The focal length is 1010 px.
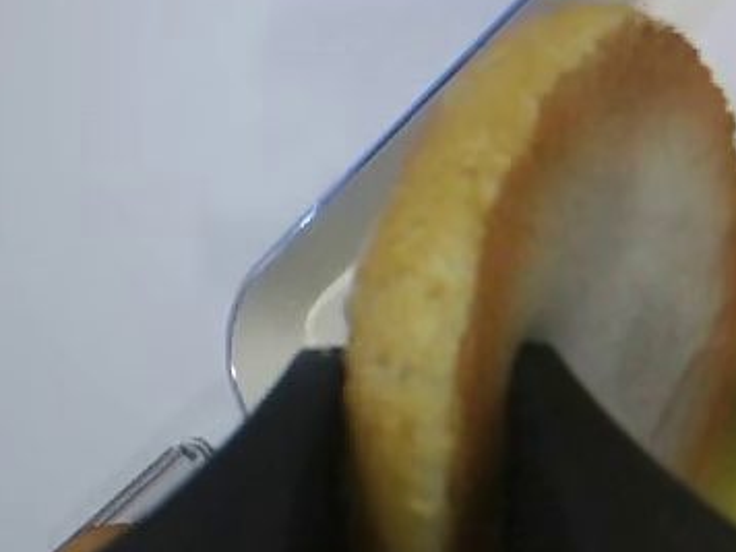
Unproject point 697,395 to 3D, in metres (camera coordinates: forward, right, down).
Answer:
(0.168, 0.055, 0.020)

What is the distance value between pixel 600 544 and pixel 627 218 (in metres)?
0.068

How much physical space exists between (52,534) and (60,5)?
230mm

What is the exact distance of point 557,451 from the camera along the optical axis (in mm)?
91

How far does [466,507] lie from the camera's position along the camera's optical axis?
106 mm

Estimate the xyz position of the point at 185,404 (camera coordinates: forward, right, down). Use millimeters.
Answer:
(386, -68, 48)

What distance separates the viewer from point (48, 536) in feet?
1.456

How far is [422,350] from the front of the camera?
0.338ft

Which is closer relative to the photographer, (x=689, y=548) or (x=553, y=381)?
(x=689, y=548)

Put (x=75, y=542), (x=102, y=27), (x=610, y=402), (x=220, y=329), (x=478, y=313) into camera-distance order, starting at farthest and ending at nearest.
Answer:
(x=102, y=27) → (x=220, y=329) → (x=75, y=542) → (x=610, y=402) → (x=478, y=313)

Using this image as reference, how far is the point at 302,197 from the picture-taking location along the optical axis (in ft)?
1.139

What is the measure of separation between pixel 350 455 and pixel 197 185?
0.952ft

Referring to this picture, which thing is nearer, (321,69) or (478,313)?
(478,313)

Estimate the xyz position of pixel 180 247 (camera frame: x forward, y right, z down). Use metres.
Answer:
(0.392, -0.072, -0.011)

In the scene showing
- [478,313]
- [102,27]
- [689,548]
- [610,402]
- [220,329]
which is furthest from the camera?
[102,27]

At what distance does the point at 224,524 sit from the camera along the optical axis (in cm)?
8.0

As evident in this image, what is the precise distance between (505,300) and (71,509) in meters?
0.364

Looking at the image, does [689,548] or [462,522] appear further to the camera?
[462,522]

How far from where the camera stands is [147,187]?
40.8cm

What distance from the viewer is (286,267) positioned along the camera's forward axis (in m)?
0.320

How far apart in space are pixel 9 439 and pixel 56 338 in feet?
0.191

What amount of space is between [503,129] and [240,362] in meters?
0.226

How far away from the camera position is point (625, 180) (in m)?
0.132
